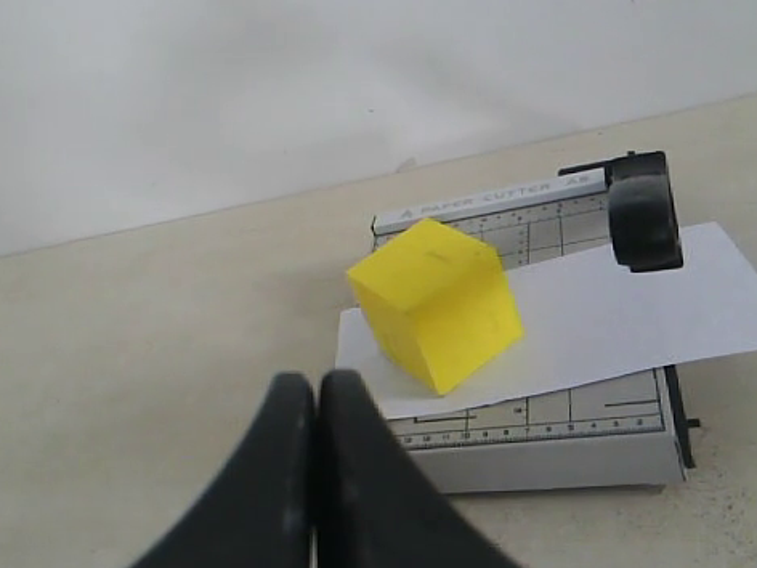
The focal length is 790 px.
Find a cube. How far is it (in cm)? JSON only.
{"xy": [438, 304], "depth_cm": 39.3}
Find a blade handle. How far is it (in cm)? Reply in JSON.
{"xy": [643, 209], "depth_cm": 23.3}
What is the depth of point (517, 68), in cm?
64.9
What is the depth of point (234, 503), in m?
0.080
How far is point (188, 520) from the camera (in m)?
0.077
